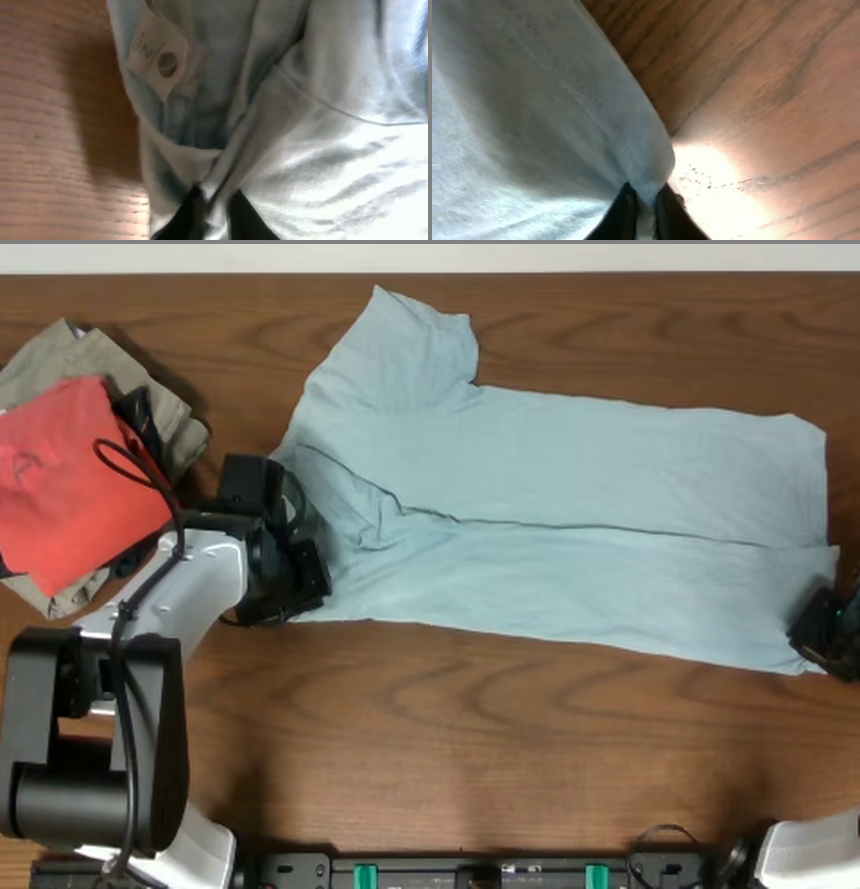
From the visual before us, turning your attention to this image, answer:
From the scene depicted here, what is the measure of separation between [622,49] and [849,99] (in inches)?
3.60

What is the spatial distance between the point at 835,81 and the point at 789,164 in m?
0.04

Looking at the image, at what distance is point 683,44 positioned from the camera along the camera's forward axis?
7.6cm

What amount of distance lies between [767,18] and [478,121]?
114 mm

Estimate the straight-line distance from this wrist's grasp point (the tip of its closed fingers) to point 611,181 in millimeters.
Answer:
16

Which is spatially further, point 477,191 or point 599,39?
point 477,191

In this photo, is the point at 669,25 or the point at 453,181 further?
the point at 453,181

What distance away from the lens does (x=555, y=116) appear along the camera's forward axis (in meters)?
0.09

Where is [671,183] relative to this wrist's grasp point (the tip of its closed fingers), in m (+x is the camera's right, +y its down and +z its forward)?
(0.013, -0.006, 0.002)

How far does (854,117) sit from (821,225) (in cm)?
5.9

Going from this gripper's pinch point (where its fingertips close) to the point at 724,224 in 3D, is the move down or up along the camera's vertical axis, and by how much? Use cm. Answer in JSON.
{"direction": "down", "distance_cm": 1.8}

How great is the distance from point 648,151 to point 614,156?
0.048 ft

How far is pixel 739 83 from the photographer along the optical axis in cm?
8.2

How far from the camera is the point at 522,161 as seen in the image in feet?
0.30

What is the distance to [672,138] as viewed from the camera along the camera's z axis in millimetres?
89

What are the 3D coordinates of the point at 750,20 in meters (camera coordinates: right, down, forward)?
(0.037, -0.034, 0.074)

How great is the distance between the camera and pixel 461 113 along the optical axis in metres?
0.08

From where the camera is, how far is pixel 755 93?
0.08m

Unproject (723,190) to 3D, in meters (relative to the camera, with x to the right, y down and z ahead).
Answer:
(0.036, 0.033, 0.099)

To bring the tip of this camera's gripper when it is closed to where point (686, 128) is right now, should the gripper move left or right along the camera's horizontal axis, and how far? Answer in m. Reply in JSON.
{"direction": "right", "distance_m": 0.018}

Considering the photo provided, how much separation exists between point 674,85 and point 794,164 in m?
0.07

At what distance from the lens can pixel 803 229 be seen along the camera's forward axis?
0.361ft

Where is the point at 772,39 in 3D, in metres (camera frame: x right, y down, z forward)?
(0.046, -0.028, 0.077)

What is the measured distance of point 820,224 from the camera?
0.11m
